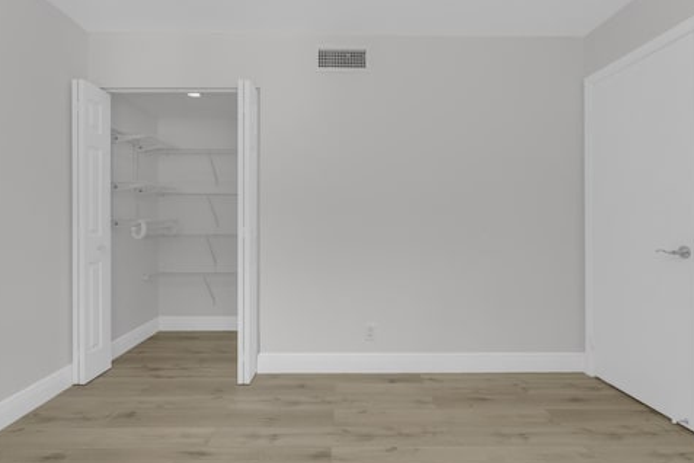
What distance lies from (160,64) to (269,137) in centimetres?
98

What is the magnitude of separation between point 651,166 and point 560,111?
96cm

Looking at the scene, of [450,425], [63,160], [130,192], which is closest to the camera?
[450,425]

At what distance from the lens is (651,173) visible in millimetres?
3095

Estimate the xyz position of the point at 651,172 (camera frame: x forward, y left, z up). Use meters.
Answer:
(3.10, -1.83, 0.35)

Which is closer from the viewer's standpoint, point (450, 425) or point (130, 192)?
point (450, 425)

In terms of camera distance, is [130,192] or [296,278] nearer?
[296,278]

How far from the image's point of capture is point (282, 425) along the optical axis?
9.37 ft

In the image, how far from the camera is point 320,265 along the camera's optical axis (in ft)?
12.6

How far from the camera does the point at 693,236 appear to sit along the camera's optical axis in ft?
9.02

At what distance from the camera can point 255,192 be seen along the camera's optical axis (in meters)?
3.66

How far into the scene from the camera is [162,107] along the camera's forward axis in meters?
5.14

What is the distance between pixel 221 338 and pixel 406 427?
9.24ft

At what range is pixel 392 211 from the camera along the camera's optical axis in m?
3.85

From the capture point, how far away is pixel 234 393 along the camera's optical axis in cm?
341

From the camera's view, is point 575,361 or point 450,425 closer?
point 450,425

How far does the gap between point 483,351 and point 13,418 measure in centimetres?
312

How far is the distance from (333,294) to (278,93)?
61.5 inches

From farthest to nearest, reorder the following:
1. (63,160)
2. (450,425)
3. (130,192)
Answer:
1. (130,192)
2. (63,160)
3. (450,425)

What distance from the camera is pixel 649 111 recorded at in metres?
3.10

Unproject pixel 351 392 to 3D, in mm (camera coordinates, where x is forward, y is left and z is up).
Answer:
(3425, -28, -1084)

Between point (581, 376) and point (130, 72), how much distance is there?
13.3ft

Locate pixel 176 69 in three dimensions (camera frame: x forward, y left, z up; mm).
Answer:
(3794, 1273, 1211)
